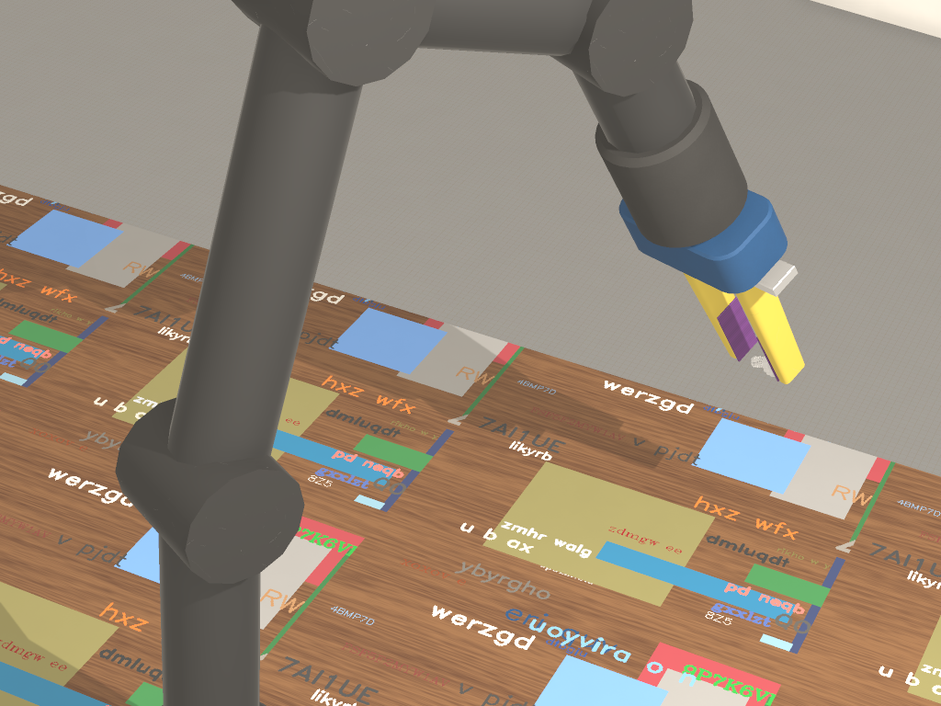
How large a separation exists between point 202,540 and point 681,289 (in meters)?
2.241

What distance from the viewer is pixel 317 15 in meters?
0.765

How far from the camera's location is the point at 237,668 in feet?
3.059

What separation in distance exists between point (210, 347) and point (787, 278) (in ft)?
0.968

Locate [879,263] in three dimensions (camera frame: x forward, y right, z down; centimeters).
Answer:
(315.6, 61.4, -13.4)

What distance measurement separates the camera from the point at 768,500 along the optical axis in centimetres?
121.6

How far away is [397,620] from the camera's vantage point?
1.110 metres

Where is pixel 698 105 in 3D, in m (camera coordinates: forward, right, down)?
(0.954, 0.103, -0.112)

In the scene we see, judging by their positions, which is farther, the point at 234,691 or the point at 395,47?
the point at 234,691

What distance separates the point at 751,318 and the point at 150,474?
1.050 feet

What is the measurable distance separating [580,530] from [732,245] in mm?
260

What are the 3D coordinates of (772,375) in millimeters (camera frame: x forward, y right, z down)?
(1082, 155, 12)

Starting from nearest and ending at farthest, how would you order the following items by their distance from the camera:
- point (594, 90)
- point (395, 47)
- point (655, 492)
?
1. point (395, 47)
2. point (594, 90)
3. point (655, 492)

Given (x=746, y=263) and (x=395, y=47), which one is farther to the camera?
(x=746, y=263)

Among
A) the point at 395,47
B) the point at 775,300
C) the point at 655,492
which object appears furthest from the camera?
the point at 655,492

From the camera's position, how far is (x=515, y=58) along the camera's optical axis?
3657 mm

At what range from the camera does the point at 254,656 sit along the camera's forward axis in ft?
3.084

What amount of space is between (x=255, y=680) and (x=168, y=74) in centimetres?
267.9

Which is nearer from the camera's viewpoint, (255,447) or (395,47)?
(395,47)

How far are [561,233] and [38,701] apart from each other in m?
2.186

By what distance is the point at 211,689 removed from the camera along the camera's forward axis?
933 millimetres

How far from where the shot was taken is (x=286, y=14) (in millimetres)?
775

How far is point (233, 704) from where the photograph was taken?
3.093ft
